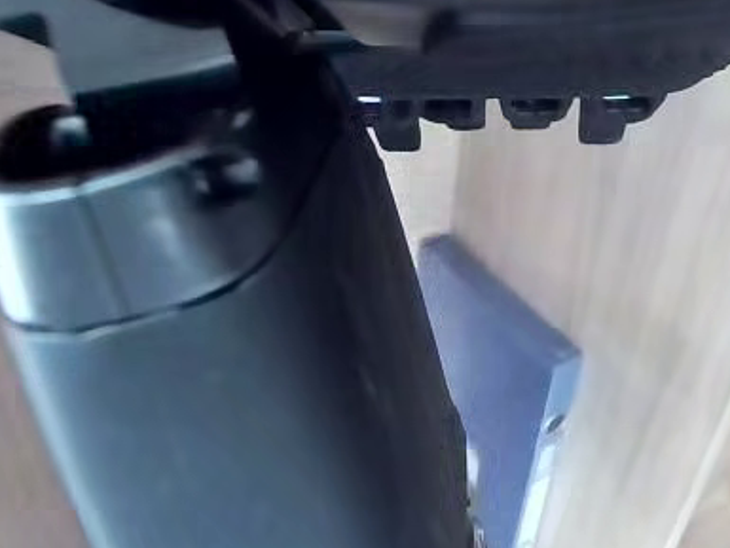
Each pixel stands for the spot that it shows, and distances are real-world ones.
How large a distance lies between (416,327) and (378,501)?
0.022 metres

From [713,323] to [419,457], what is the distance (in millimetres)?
275

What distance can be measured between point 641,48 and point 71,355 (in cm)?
7.1

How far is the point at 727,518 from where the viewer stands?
617 millimetres

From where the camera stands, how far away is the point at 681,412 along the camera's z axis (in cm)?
32.0

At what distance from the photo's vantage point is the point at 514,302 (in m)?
0.442

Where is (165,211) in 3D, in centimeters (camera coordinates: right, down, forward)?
(-1.6, -0.5, 5.1)

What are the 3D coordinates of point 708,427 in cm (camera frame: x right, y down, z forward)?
(19.2, 8.7, 30.4)

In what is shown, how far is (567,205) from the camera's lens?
0.372 m

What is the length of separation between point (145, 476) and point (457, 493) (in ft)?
0.137

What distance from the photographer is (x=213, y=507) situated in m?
0.066

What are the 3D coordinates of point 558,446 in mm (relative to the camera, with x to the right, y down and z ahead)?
(148, 134, 434)

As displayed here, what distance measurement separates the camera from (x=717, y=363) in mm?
288

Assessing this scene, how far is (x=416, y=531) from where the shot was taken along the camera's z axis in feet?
0.236

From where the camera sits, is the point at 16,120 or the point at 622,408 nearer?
the point at 16,120

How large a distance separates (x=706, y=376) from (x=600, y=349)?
82mm

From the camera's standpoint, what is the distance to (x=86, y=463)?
2.60 inches

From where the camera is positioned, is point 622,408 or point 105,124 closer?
point 105,124

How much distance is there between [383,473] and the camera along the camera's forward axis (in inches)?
2.72
